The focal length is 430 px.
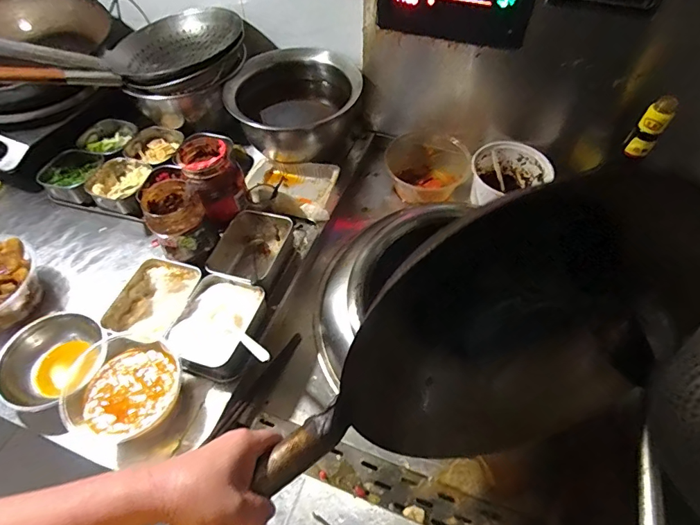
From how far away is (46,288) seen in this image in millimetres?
714

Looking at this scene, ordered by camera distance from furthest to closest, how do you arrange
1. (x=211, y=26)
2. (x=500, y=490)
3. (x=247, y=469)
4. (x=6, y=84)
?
(x=211, y=26), (x=6, y=84), (x=500, y=490), (x=247, y=469)

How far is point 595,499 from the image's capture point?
1.678 feet

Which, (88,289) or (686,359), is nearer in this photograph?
(686,359)

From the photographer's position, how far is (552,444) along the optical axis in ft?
1.815

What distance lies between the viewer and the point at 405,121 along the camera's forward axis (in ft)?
3.308

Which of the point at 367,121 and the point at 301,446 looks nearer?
the point at 301,446

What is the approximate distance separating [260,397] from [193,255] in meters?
0.242

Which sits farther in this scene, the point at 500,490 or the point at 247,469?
the point at 500,490

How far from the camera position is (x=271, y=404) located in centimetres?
63.3

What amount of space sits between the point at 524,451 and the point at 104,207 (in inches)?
31.74

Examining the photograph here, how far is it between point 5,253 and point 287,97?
59.4 centimetres

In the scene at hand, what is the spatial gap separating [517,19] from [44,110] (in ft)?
2.924

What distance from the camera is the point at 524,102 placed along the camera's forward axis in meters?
0.825

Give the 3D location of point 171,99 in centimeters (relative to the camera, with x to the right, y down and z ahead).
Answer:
(-34.7, -31.7, 83.3)

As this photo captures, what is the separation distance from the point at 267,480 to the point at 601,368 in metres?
0.403

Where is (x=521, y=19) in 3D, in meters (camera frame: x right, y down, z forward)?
(0.271, -0.384, 0.677)

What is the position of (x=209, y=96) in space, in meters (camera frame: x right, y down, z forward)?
(-0.284, -0.336, 0.866)

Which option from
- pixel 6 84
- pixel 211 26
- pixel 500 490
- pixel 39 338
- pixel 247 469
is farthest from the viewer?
pixel 211 26

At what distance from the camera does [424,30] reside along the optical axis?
0.749 metres

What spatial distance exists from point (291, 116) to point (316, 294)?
1.434 ft

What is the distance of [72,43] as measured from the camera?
1045mm

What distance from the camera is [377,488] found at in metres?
0.569
